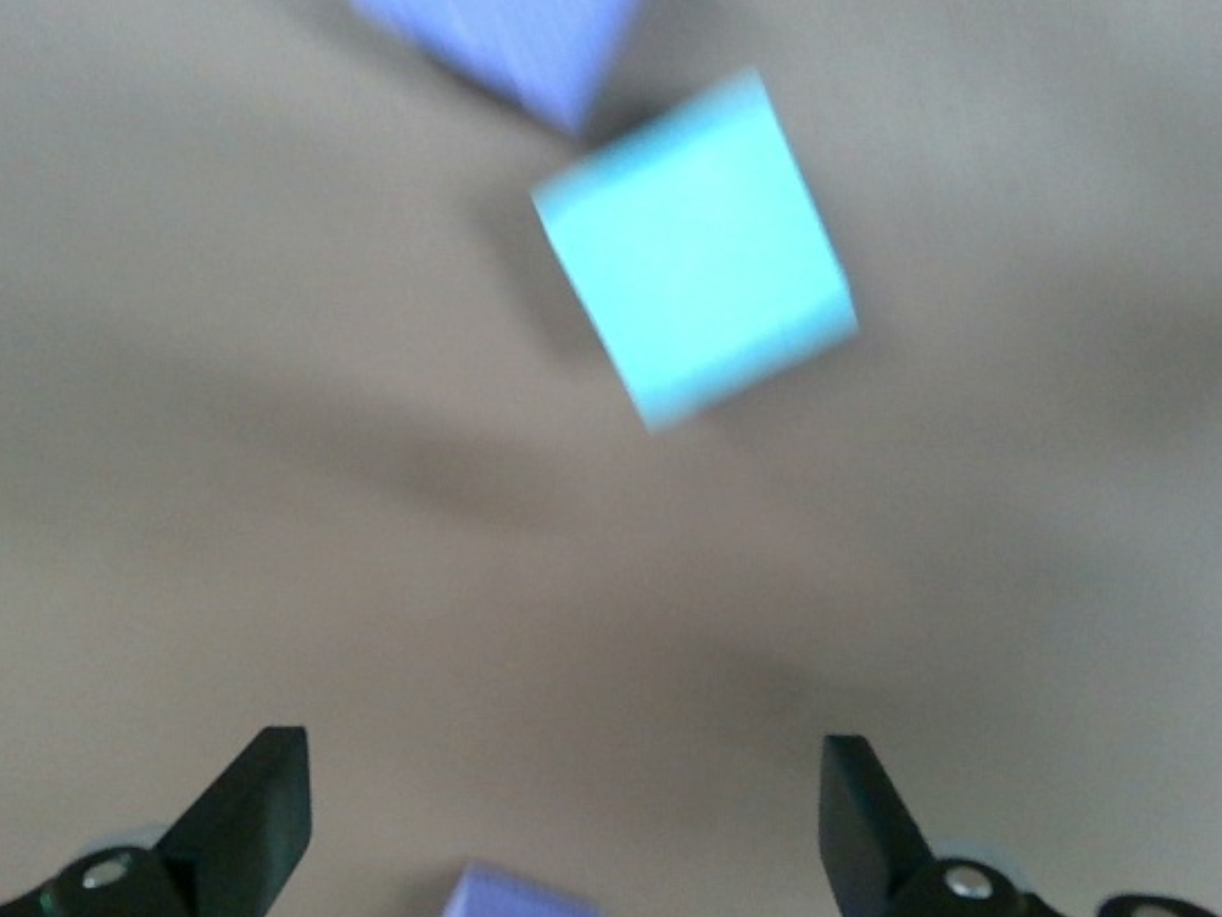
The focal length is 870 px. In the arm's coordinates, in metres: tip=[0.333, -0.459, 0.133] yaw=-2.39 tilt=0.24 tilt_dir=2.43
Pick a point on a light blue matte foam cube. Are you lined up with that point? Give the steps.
Light blue matte foam cube: at (687, 232)
Where the gripper would land: (578, 500)
Offset right in the image ≈ 0.031 m
Offset up in the image ≈ 0.093 m
Image right, in the arm's axes = (cos(yaw), sin(yaw)) = (cos(-2.39), sin(-2.39)) = (-0.731, -0.683)
Image up, in the arm's axes = (-sin(yaw), cos(yaw)) = (0.683, -0.731)
Move = offset right * image right + offset up * image up = 0.031 * (-0.731, -0.683) + 0.093 * (0.683, -0.731) = (0.041, -0.089) m
New position = tip + move = (0.333, -0.459) + (0.041, -0.089) = (0.374, -0.548) m
Distance to move = sqrt(0.041^2 + (-0.089)^2) = 0.098 m
Lined up (within 0.02 m)? 0.098 >= 0.02, so no
